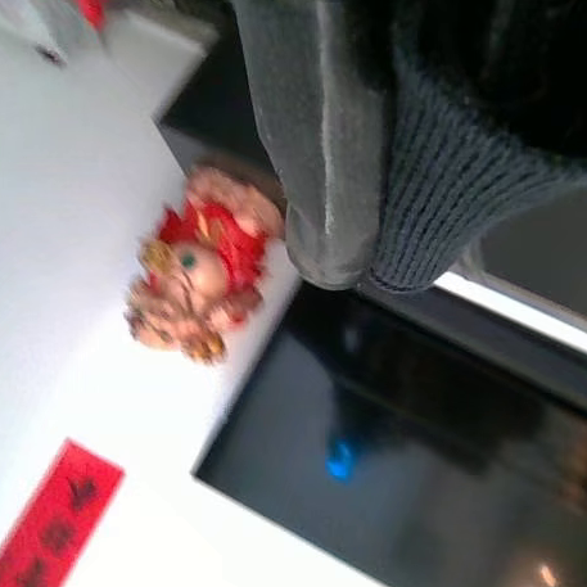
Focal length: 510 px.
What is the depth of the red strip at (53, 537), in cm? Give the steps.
Physical span ≈ 15.8 cm
Edges: (20, 517), (80, 553)
Apparent span = √((80 − 20)² + (553 − 517)²) = 70 px
Depth = focal length × physical span / apparent span = 510 × 15.8 / 70 = 115.1 cm
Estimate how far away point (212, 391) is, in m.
1.221
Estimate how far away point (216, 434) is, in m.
1.133
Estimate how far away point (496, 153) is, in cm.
6.6
